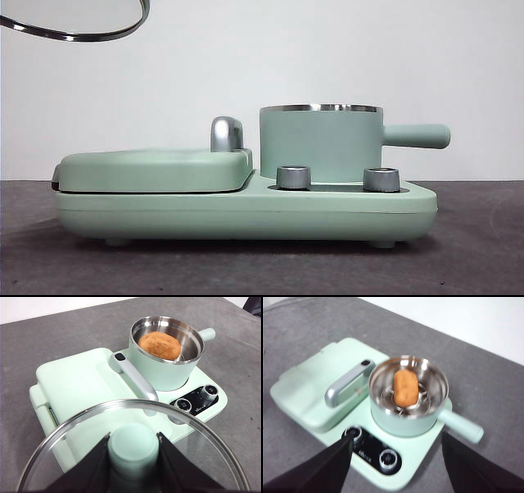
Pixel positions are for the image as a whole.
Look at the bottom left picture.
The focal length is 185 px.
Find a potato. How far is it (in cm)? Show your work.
Pixel: (159, 344)
Opposite edges: (139, 338), (180, 352)
Size in the image = √((180 - 139)² + (352 - 338)²) = 43 px
Real size ≈ 9.1 cm
Distance = focal length × real size / size in the image = 185 × 9.1 / 43 = 39.2 cm
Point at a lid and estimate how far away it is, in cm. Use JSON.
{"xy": [135, 460], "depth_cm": 9.6}
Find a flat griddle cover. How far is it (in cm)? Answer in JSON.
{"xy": [81, 381], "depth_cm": 35.1}
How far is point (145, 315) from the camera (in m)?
0.70
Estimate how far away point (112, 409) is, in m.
0.18
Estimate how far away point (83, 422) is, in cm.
17.4
